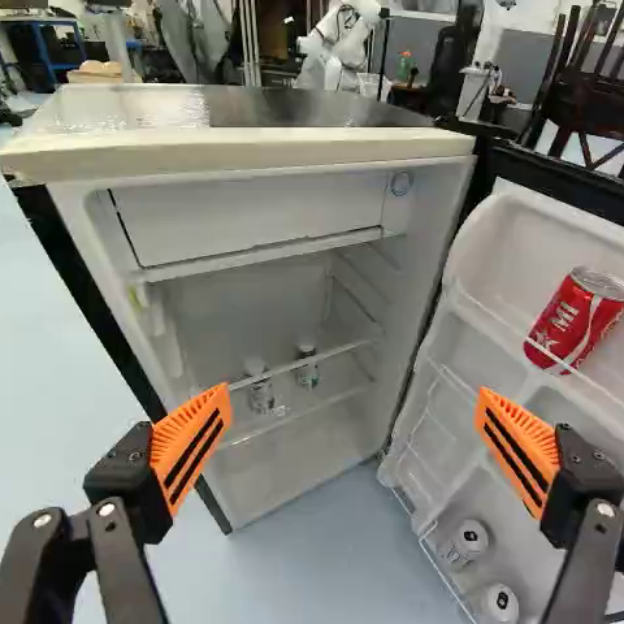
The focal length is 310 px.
> Along whichever side is longest, how long is the red can at 588,304?
A) 7 inches
B) 3 inches
C) 11 inches
D) 4 inches
D
